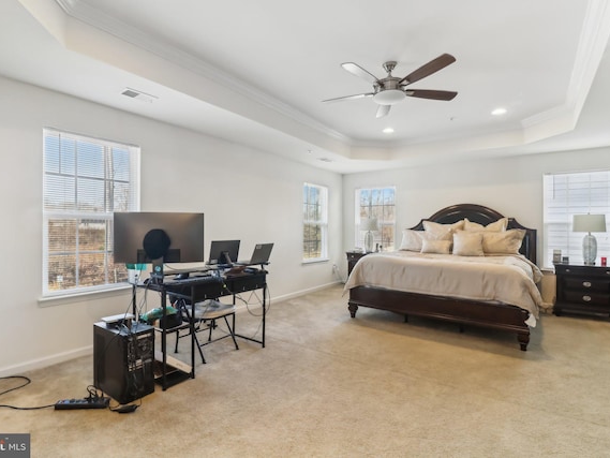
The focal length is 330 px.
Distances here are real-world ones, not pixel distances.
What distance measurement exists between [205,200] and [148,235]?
1.76m

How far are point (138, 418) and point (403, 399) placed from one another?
1808mm

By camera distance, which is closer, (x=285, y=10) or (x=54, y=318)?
(x=285, y=10)

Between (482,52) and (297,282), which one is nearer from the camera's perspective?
(482,52)

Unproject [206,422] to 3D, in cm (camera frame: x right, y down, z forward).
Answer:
(-63, 123, 212)

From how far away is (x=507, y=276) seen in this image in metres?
3.53

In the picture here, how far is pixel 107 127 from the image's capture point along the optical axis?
3351 mm

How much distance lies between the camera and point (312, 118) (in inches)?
181

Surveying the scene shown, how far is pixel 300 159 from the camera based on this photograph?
572cm

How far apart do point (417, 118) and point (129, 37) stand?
3.57 meters

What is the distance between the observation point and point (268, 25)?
2533mm

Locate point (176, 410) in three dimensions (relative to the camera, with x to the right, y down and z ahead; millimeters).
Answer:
(-871, 1225, 2244)

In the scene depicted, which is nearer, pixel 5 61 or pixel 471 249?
pixel 5 61

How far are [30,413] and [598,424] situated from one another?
12.0ft

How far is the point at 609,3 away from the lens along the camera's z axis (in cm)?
205

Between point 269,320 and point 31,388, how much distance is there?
2479mm

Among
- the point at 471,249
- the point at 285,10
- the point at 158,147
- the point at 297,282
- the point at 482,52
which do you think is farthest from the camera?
the point at 297,282

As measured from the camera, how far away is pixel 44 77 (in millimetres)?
2716

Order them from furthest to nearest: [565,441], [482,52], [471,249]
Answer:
[471,249], [482,52], [565,441]

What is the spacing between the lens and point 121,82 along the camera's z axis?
281 cm

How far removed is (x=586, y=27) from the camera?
8.17 feet

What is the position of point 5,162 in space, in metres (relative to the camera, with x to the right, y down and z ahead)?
(-2.47, -0.55, 2.71)

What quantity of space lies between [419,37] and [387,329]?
3.07 m
